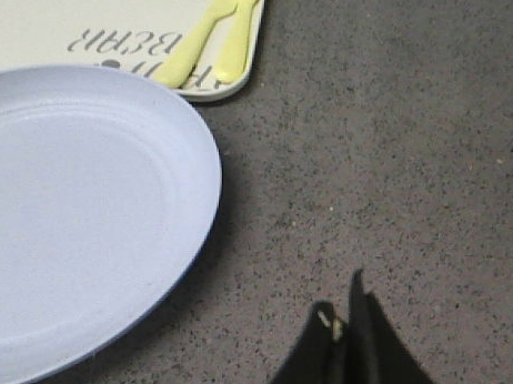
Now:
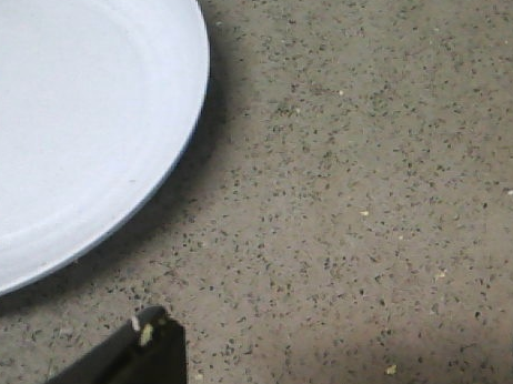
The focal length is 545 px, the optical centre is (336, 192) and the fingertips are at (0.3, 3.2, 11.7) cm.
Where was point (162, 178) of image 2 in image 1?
[177, 280]
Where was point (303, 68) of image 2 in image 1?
[299, 188]
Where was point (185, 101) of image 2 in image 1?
[198, 216]
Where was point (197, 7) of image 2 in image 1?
[211, 139]
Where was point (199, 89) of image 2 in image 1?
[211, 206]
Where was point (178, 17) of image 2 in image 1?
[195, 147]
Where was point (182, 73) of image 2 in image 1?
[197, 193]
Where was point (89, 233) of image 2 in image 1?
[109, 330]
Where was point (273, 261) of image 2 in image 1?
[269, 355]
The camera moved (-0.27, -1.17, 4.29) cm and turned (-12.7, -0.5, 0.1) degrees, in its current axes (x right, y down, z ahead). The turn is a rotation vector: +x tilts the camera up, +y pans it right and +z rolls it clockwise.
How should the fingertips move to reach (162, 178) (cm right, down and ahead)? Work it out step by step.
Match in image 1: (177, 280)
Lens distortion: small
Without the rotation = (177, 280) rotated by (12.7, 0.5, -0.1) degrees = (184, 159)
Disparity in x = 184 - 162 = 22 px
Pixels from centre = 184 - 336 = -152 px
Depth = (focal length * move right - pixels from centre * move ahead) / disparity = (545 * (-0.27) - (-152) * 4.29) / 22 = (-147.15 - (-652.08)) / 22 = 504.93 / 22 = 23.0 cm
Right of the camera = (x - centre x) * depth / focal length = (162 - 336) * 23.0 / 545 = -7.3 cm
Down from the camera = (y - centre y) * depth / focal length = (178 - 192) * 23.0 / 545 = -0.6 cm
From the fingertips = (right, down, depth) - fingertips = (-7.3, -0.6, 23.0) - (0.3, 3.2, 11.7) = (-7.6, -3.8, 11.3) cm
Between the fingers? no
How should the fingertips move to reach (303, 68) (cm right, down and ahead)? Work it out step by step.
Match in image 1: (299, 188)
Lens distortion: small
Without the rotation = (299, 188) rotated by (12.7, 0.5, -0.1) degrees = (303, 65)
Disparity in y = 65 - 68 = -3 px, too small to triangulate
Depth by eye ≈ 29.9 cm
Right of the camera = (x - centre x) * depth / focal length = (303 - 336) * 29.9 / 545 = -1.8 cm
Down from the camera = (y - centre y) * depth / focal length = (68 - 192) * 29.9 / 545 = -6.8 cm
From the fingertips = (right, down, depth) - fingertips = (-1.8, -6.8, 29.9) - (0.3, 3.2, 11.7) = (-2.1, -10.0, 18.2) cm
Between the fingers? no
